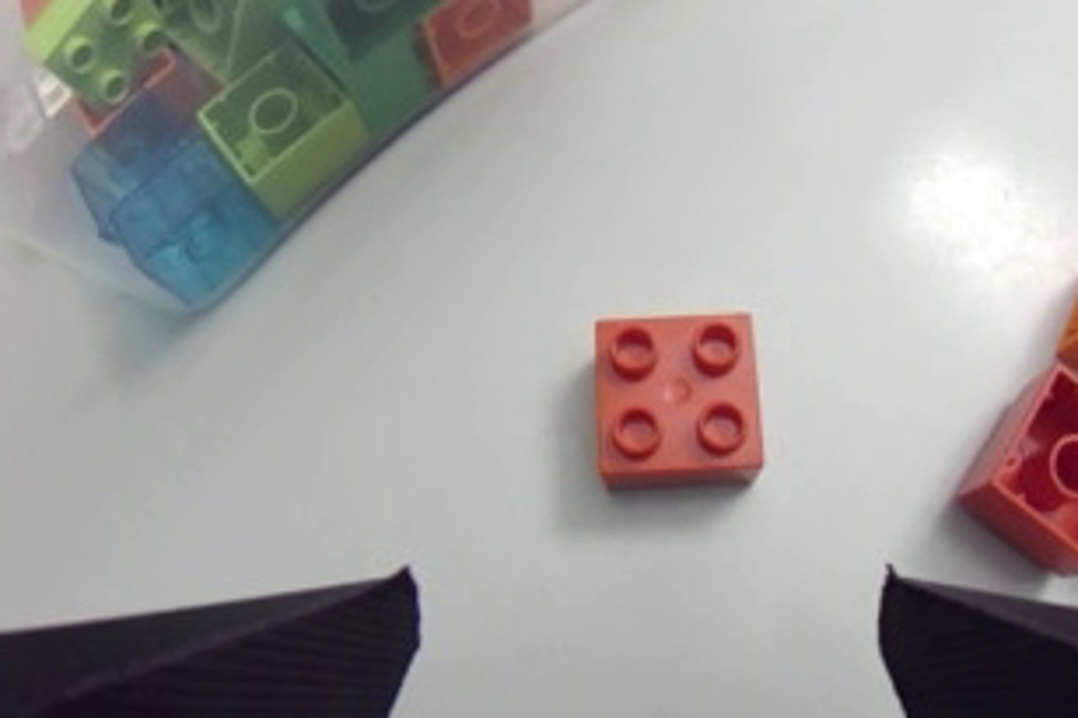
Depth to the red brick, please.
1) 695mm
2) 154mm
3) 327mm
2
Determine whether the red brick is narrower than 50mm.
1) Yes
2) No
1
